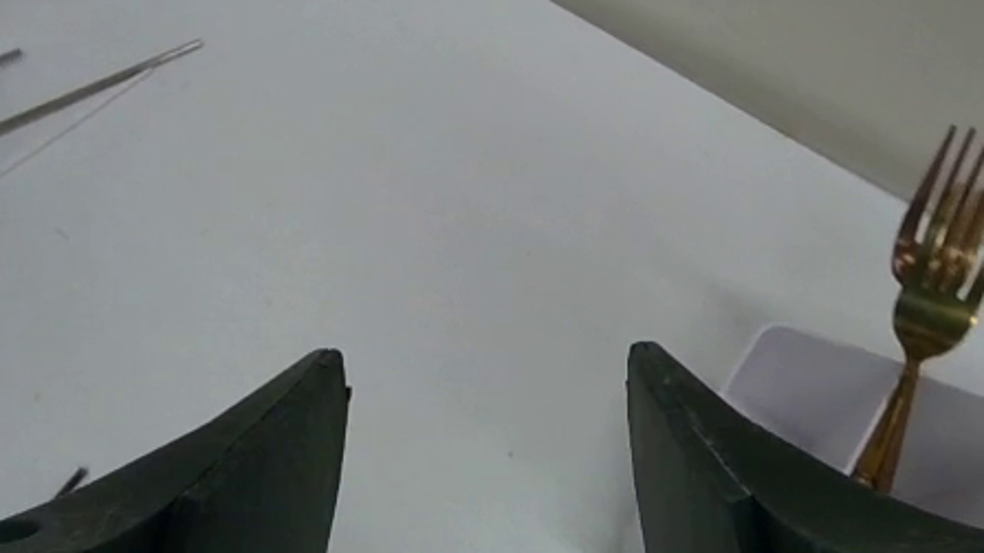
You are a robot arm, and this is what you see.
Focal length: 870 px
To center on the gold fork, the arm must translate right.
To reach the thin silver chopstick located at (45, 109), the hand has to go left.
